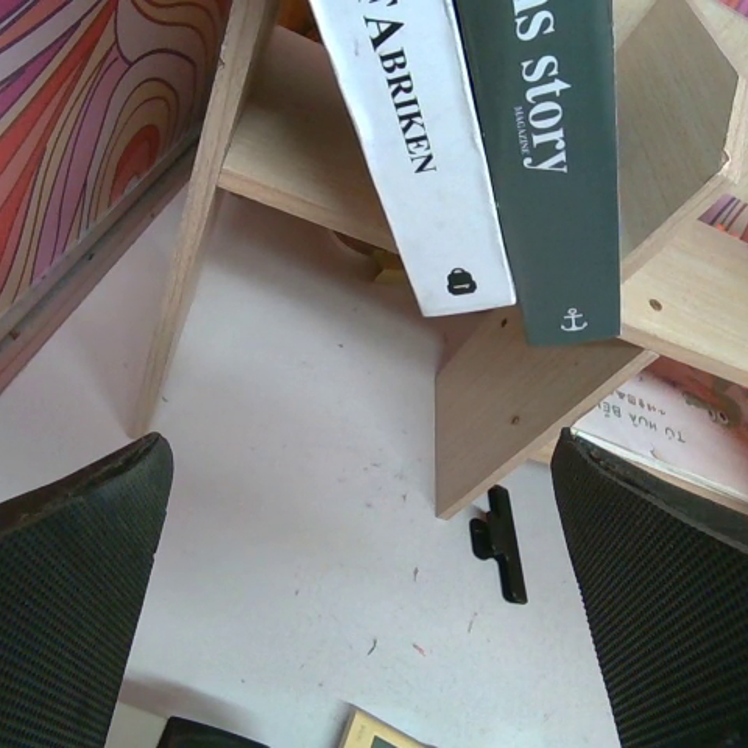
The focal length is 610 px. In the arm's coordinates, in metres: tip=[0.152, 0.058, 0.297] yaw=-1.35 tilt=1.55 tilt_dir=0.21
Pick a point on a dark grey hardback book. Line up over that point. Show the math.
Dark grey hardback book: pixel (539, 55)
Spot straight below the gripper: (167, 687)
Offset right in the picture ~ 0.025 m
Offset up in the picture ~ 0.094 m
Picture right, in the arm's axes = (cos(yaw), sin(yaw)) = (cos(-1.35), sin(-1.35)) = (0.219, -0.976)
Picture up, in the arm's axes = (-sin(yaw), cos(yaw)) = (0.976, 0.219)
Move = offset right * picture right + offset up * picture up = 0.025 * (0.219, -0.976) + 0.094 * (0.976, 0.219) = (0.097, -0.004) m
Goal = tip + move = (0.152, 0.058) + (0.097, -0.004) = (0.249, 0.054) m
Distance to move = sqrt(0.097**2 + (-0.004)**2) = 0.097 m
Already lined up (within 0.02 m)? 0.097 >= 0.02, so no
